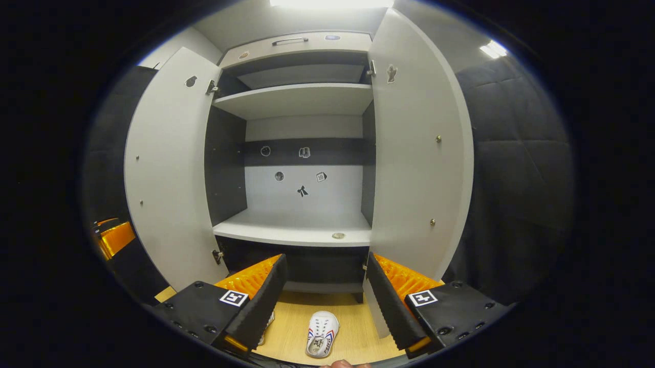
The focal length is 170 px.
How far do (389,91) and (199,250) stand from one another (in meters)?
0.625

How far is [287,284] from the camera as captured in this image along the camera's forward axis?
42.6cm

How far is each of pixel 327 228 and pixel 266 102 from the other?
0.492 metres

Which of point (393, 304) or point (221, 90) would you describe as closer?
point (393, 304)

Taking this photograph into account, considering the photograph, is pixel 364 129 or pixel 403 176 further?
pixel 364 129

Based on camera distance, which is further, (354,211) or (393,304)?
(354,211)

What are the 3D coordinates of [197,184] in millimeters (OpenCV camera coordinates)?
(-362, -12, 346)

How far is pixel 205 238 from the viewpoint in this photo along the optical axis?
1.159 feet

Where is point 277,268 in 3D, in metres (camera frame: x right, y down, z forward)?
(-0.043, 0.076, 0.116)

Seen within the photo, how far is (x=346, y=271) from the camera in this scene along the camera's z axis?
51.0 cm

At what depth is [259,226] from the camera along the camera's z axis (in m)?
0.449

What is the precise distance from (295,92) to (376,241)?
0.492m

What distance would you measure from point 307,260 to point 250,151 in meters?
0.553

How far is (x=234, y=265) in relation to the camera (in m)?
0.464

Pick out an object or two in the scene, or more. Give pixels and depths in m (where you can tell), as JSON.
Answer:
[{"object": "floor", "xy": [348, 337]}, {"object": "shoe cabinet", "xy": [302, 224], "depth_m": 0.490}]

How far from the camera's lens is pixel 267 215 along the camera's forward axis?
0.553m

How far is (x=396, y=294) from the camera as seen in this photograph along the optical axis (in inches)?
2.88

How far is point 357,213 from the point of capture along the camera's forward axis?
0.609 meters
